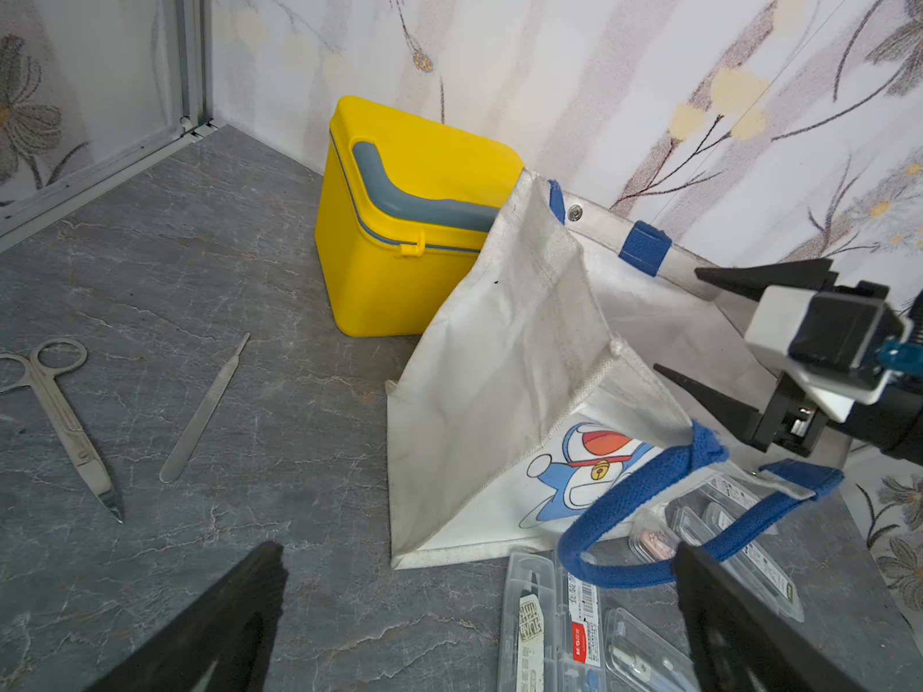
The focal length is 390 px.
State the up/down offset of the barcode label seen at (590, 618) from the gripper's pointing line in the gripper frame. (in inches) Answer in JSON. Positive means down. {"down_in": 9.5}
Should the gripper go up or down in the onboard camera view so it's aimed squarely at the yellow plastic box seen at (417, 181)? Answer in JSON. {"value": "up"}
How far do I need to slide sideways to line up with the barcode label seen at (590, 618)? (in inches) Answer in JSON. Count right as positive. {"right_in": 3.6}
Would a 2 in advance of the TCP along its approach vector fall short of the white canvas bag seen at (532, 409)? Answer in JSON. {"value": true}
